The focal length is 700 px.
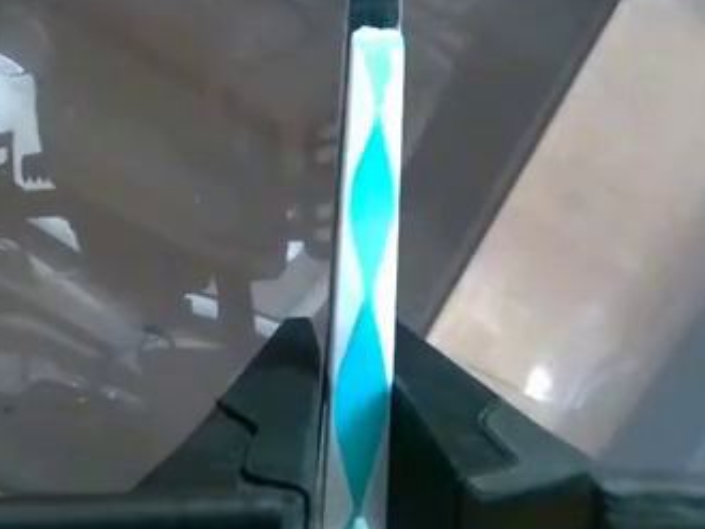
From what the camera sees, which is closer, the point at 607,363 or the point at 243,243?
the point at 243,243

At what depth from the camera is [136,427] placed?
15.3cm

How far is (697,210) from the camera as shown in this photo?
0.18 meters

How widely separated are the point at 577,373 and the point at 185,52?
121 mm

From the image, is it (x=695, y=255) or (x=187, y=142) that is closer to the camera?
(x=187, y=142)

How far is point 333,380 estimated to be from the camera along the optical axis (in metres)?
0.08

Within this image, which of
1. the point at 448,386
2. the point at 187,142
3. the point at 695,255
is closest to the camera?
the point at 448,386

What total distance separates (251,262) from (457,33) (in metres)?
0.07

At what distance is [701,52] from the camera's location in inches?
6.51

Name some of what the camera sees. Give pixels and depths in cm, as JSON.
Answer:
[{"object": "teal-and-white striped handle", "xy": [369, 230], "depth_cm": 7.8}]

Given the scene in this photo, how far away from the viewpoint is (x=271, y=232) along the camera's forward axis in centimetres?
14.9

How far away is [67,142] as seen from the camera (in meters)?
0.13

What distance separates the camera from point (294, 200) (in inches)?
5.85

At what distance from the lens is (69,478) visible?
0.15 metres

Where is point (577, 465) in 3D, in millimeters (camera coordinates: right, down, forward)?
(20, 18, 66)

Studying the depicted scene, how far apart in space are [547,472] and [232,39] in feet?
0.34

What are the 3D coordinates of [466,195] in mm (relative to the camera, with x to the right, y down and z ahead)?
(25, -16, 158)

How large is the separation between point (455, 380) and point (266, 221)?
0.07m
